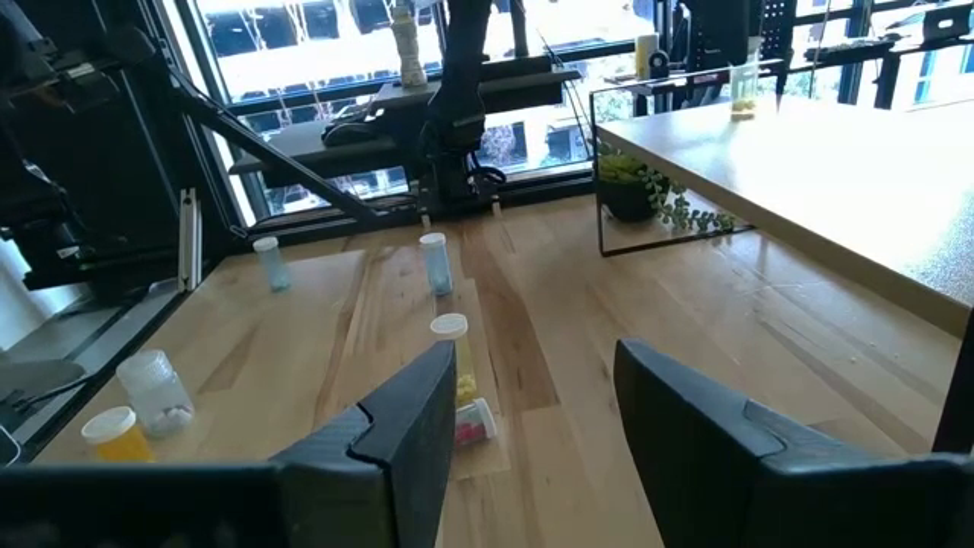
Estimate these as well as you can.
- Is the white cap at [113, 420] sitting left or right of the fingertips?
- Left.
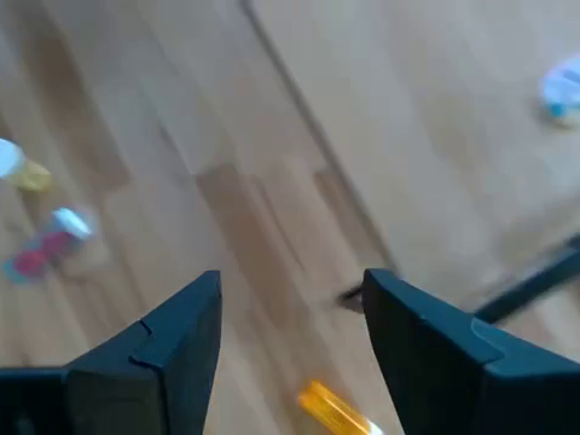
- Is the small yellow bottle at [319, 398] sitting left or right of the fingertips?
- Right.
